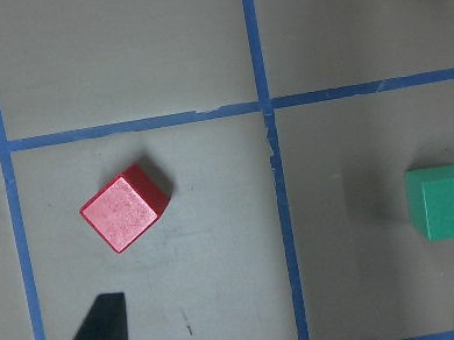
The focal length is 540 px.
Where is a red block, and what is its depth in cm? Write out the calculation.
Position in the image: (129, 204)
Edges: (99, 232), (153, 182)
Span in the image = √((153 − 99)² + (232 − 182)²) = 74 px
True span ≈ 6.1 cm
Depth = focal length × true span / span in the image = 540 × 6.1 / 74 = 44.5 cm
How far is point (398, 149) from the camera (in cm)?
48.5
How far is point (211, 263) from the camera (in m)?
0.493
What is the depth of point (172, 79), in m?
0.481
